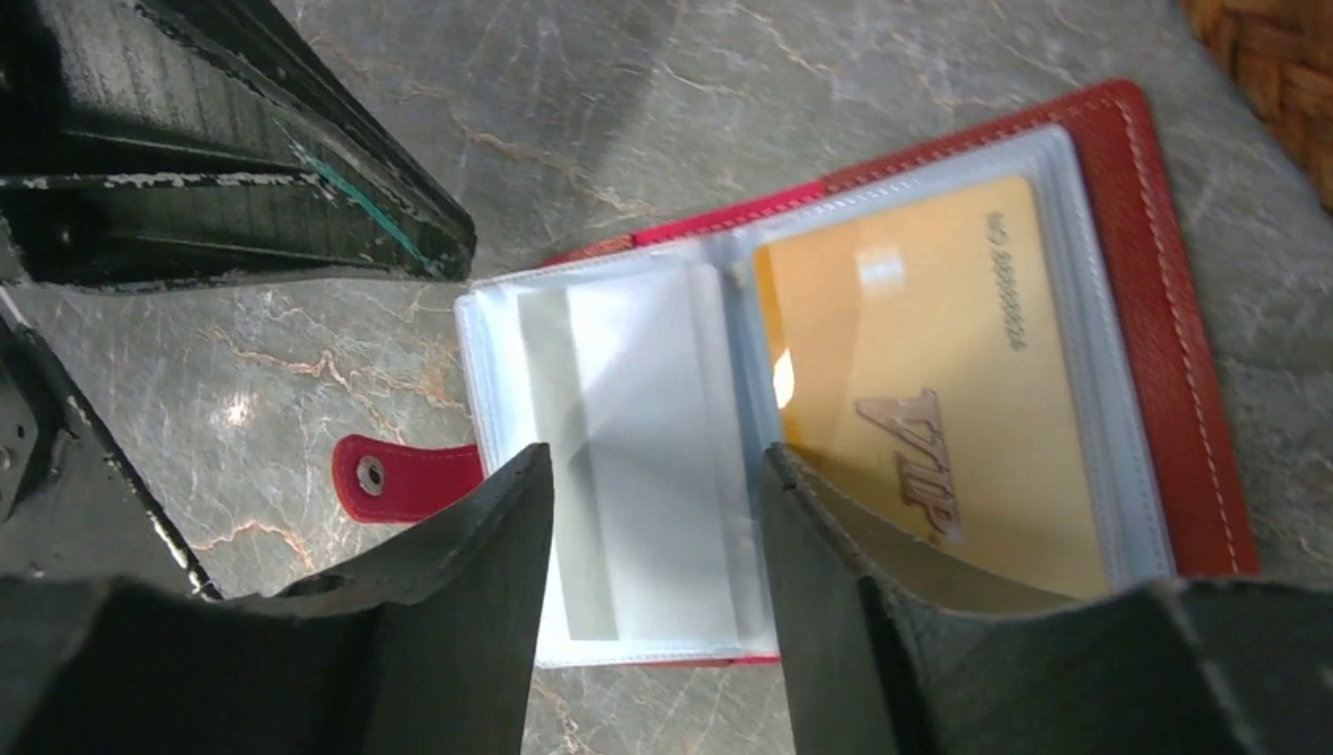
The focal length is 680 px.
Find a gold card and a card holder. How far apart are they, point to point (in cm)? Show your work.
Gold card: at (904, 291), depth ≈ 12.9 cm
Card holder: at (623, 360), depth ≈ 15.4 cm
Offset across the image ≈ 5.6 cm
Depth offset = 15.4 - 12.9 = 2.5 cm
Total distance = √(offset across the image² + depth offset²) = √(5.6² + 2.5²) = 6.1 cm
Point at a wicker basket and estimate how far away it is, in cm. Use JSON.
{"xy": [1266, 38], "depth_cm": 10.0}
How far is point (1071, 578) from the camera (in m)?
0.121
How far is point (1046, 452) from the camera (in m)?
0.121
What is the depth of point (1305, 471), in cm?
11.5
